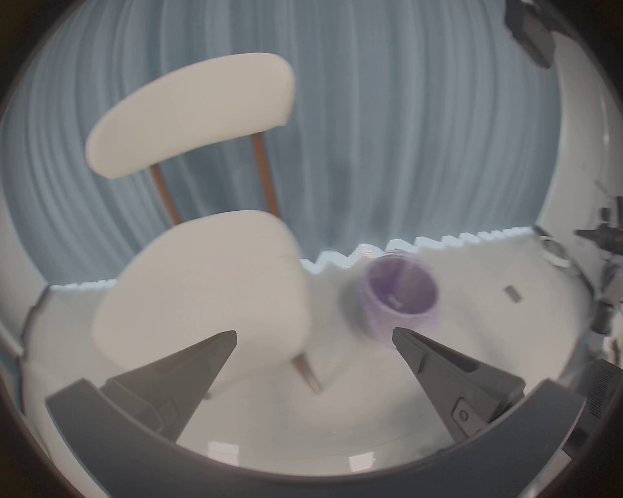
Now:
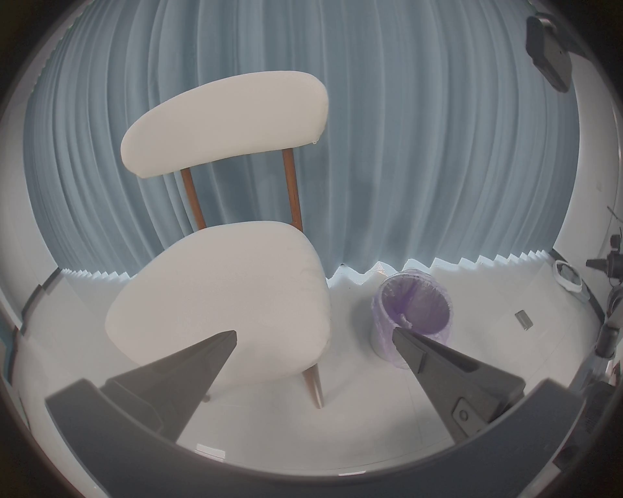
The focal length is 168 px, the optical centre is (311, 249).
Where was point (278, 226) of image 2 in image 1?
[254, 214]
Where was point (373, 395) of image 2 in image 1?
[368, 377]
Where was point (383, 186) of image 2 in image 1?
[362, 167]
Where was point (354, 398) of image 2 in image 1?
[350, 382]
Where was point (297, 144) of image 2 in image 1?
[265, 127]
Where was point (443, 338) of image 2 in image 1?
[433, 316]
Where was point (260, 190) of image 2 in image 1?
[235, 180]
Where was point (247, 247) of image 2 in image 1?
[222, 239]
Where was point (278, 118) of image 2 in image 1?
[244, 101]
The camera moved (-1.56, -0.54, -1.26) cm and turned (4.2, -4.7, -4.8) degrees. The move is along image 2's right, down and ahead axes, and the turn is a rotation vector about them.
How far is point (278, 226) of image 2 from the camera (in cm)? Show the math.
In image 1: (254, 214)
Lens distortion: small
Without the rotation = (254, 214) rotated by (-4.2, 4.7, 4.8) degrees = (272, 223)
Shift in x = 272 - 278 = -6 px, too small to triangulate
Depth ≈ 40.9 cm
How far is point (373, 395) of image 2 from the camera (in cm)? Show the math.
In image 1: (368, 377)
Lens distortion: too large to triangulate
Depth ≈ 40.2 cm
